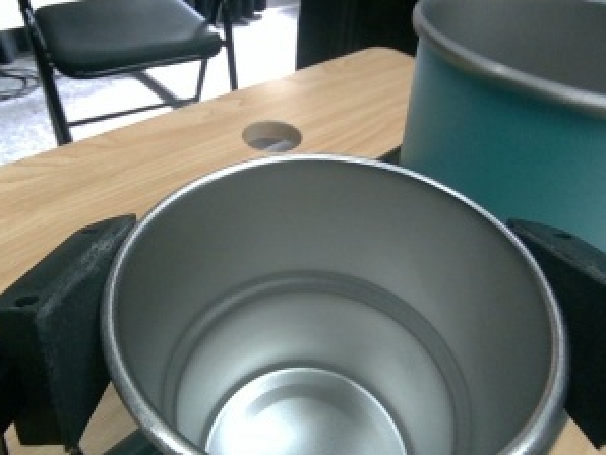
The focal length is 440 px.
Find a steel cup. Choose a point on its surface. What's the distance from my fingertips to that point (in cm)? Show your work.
Where the fingertips would meet: pixel (314, 257), depth ≈ 11.4 cm
Steel cup: pixel (334, 319), depth ≈ 11.8 cm
Ahead = object depth - fingertip depth = 11.8 - 11.4 = 0.4 cm
Right of the fingertips ≈ 0.6 cm
Down from the fingertips ≈ 1.7 cm
Distance = √(ahead² + right² + down²) = √(0.4² + 0.6² + 1.7²) = 1.8 cm
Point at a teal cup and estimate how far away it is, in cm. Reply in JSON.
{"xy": [560, 116], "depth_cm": 8.8}
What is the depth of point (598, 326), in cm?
7.0
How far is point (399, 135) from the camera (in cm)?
38.3
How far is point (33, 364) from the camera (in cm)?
6.6
